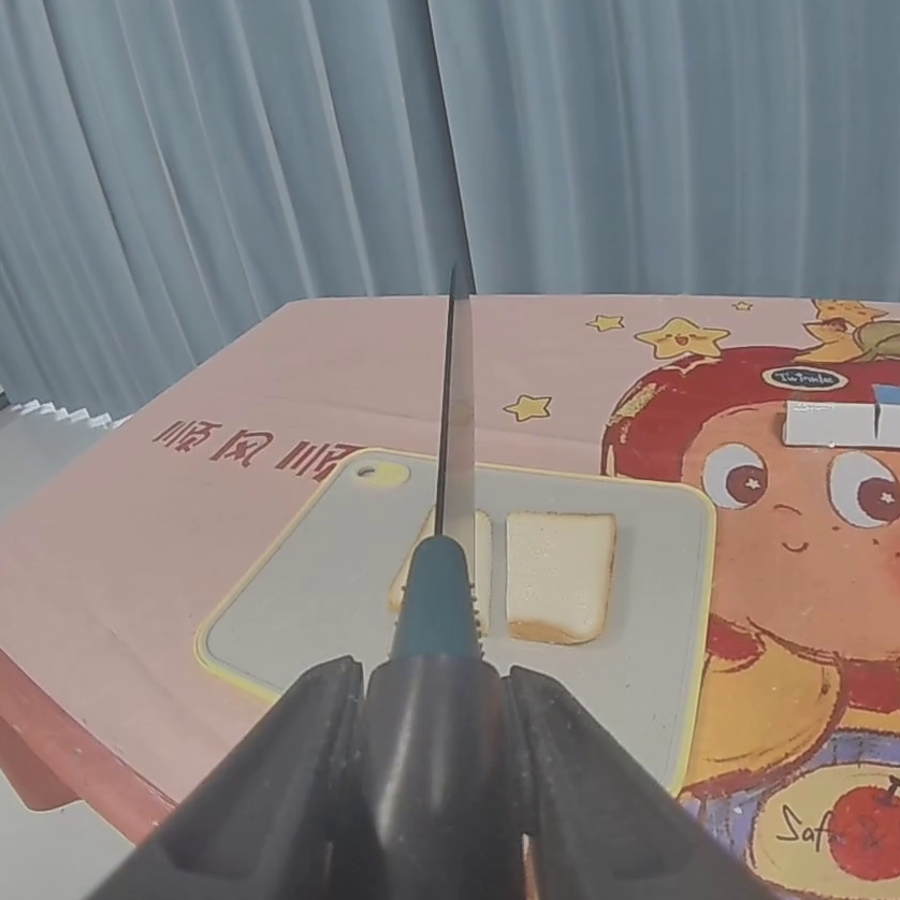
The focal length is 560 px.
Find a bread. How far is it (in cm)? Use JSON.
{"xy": [562, 555], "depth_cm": 28.2}
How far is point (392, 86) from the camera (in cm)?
101.1
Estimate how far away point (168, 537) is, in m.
0.374
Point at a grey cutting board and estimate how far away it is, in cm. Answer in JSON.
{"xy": [311, 601], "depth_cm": 29.8}
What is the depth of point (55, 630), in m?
0.304
